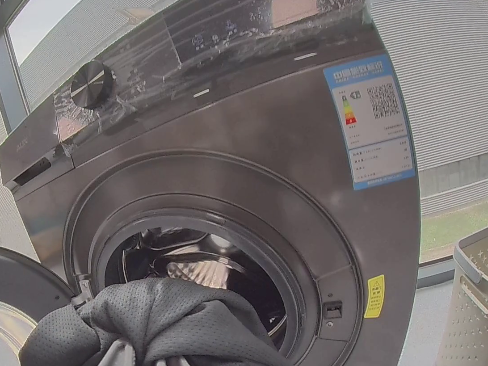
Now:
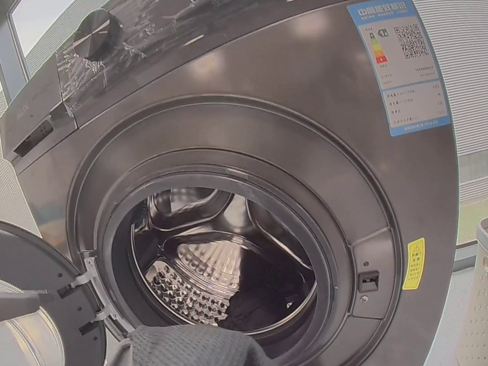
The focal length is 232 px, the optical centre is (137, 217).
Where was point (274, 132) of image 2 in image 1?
[248, 184]
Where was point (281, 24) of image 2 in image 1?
[259, 89]
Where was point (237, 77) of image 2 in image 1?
[217, 136]
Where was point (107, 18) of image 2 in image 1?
[101, 68]
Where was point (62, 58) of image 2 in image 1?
[59, 100]
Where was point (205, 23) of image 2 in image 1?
[191, 86]
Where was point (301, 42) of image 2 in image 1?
[277, 106]
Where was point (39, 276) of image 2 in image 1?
[37, 298]
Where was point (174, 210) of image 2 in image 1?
[164, 231]
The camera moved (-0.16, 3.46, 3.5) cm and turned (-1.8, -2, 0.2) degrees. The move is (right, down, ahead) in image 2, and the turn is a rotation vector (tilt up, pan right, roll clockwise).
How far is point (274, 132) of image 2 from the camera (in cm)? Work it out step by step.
In image 1: (248, 184)
Lens distortion: too large to triangulate
Depth: about 18.1 cm
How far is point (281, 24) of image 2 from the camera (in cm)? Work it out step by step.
In image 1: (259, 89)
Lens distortion: too large to triangulate
Depth: about 13.4 cm
